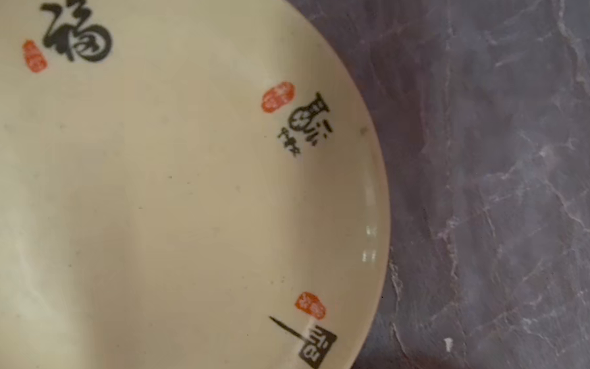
Who's closer to the camera, point (x=475, y=187) or point (x=295, y=339)?
point (x=295, y=339)

Could you tell me how far apart point (x=170, y=201) and point (x=58, y=212) really are? Roughly is fine.
3 centimeters

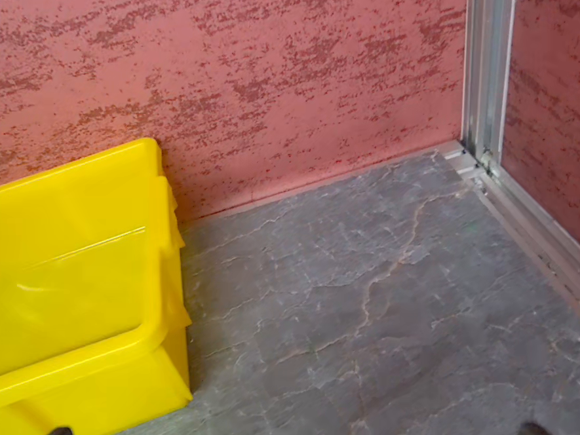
Who's closer to the camera, point (x=134, y=394) or point (x=6, y=24)?
point (x=134, y=394)

Could you tell me how far apart point (x=268, y=219) and point (x=134, y=394) really are? Roughly is fine.
22 centimeters

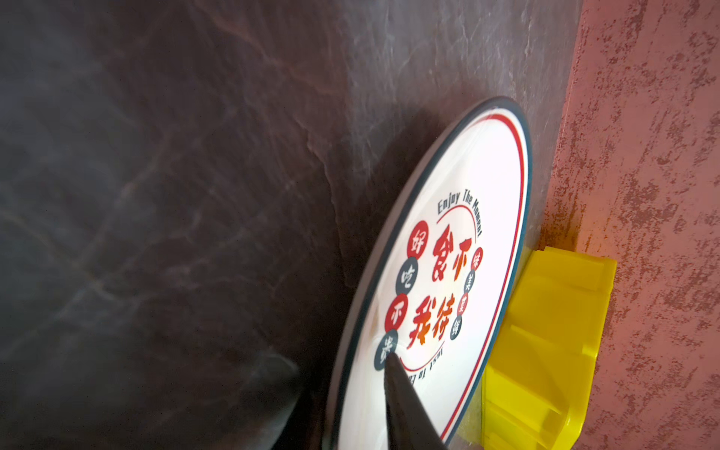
Who's closer to the camera, point (x=470, y=72) or point (x=326, y=129)?
point (x=326, y=129)

Could you tell me how far apart point (x=470, y=72) and point (x=383, y=15) really are? Roughly is fine.
7 centimeters

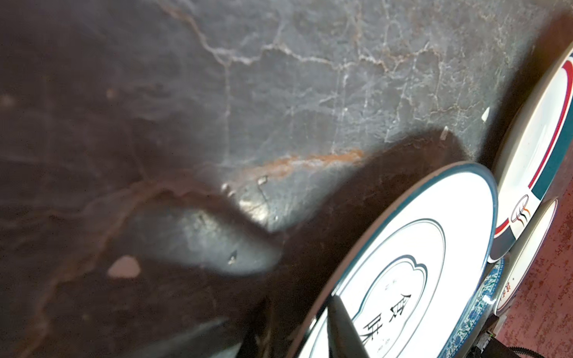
Who's closer to the camera, point (x=239, y=284) or point (x=476, y=278)?
point (x=239, y=284)

Could you tell me how far apart point (x=284, y=309) and point (x=475, y=247) really are? Roughly is fine.
15 centimeters

